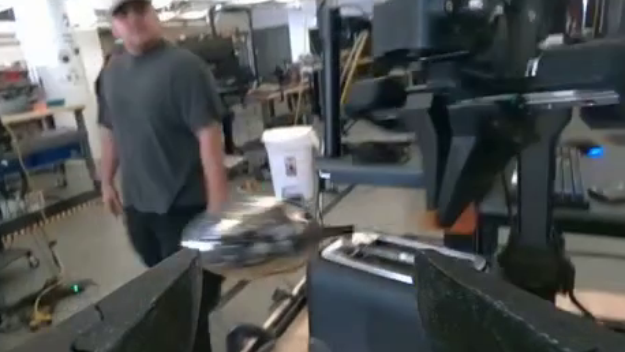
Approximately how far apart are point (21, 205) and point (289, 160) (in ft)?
7.526

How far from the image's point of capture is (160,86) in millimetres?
1436

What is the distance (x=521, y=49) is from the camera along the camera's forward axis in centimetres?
28.9

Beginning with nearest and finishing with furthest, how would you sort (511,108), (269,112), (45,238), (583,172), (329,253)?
(511,108) → (329,253) → (583,172) → (45,238) → (269,112)

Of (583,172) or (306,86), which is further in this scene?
(306,86)

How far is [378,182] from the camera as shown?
3.693ft

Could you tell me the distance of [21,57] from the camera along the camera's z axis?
4.742m

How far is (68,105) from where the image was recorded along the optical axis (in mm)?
4362

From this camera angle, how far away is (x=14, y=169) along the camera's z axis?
134.39 inches

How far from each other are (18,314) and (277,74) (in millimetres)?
3796

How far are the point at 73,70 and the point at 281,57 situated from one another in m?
2.555

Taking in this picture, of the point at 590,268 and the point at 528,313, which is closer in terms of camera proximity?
the point at 528,313

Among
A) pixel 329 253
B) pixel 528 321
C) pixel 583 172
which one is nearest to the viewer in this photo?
pixel 528 321

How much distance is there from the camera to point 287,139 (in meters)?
3.611

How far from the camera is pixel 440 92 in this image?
304mm

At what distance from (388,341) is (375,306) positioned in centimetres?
4.7

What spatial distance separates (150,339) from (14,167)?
4114 mm

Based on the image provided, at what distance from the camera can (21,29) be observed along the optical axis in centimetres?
470.3

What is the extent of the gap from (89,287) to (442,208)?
9.298 feet

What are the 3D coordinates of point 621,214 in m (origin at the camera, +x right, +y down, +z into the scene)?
(0.613, 0.078, 0.937)

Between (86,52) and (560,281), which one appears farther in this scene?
(86,52)

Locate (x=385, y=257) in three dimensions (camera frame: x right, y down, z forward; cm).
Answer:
(9.4, 10.6, 58.6)

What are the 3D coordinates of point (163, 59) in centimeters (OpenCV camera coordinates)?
(-49.9, -38.9, 143.9)
